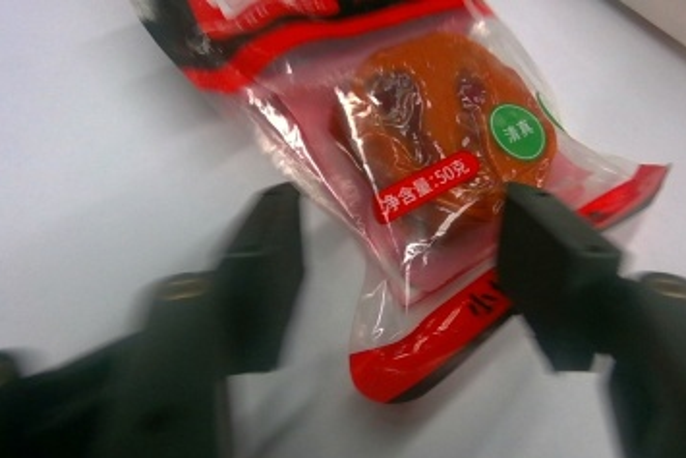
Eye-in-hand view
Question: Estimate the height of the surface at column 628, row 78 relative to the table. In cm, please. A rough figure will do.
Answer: It's 0 cm up.

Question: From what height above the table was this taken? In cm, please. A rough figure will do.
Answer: It's 10 cm up.

